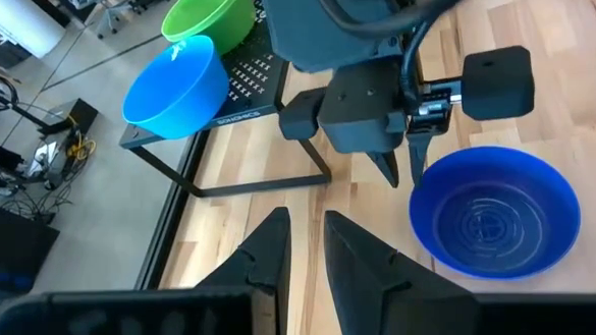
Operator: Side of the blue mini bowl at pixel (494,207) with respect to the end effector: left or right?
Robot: right
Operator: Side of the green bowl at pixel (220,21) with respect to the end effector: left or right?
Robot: left
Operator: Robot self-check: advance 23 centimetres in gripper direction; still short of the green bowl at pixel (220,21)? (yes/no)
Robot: yes
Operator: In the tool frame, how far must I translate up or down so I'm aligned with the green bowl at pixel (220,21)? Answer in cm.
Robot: 8.1 centimetres up
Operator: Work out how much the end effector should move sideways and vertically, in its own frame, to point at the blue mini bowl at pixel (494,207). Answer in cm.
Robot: 19.1 centimetres to the right and 8.5 centimetres down
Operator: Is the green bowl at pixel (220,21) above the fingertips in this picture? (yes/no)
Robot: yes
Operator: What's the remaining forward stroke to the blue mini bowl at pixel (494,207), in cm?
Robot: about 17.9 centimetres
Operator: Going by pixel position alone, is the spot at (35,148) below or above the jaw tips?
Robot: above
